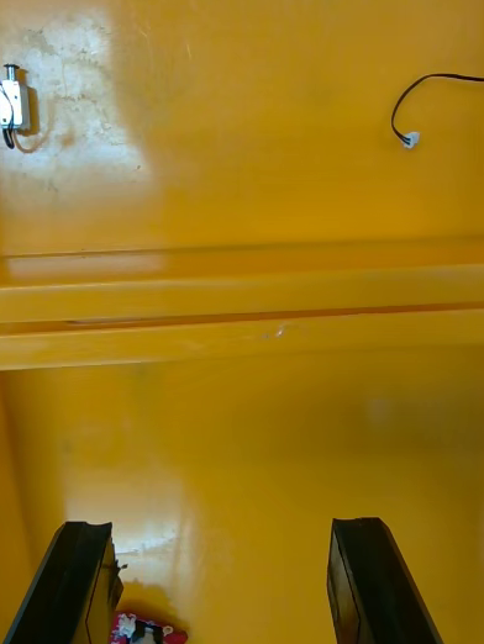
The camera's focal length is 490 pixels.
From where the picture was taken, the point at (464, 272) is about 0.186 meters away.
Looking through the camera, the point at (269, 605) is about 0.297 meters away.
The point at (188, 353) is at a depth of 0.190 meters.
The point at (368, 170) appears at a camera distance of 0.237 meters.
The segment joining the point at (188, 353) and the point at (298, 408) has a length of 0.098 meters.
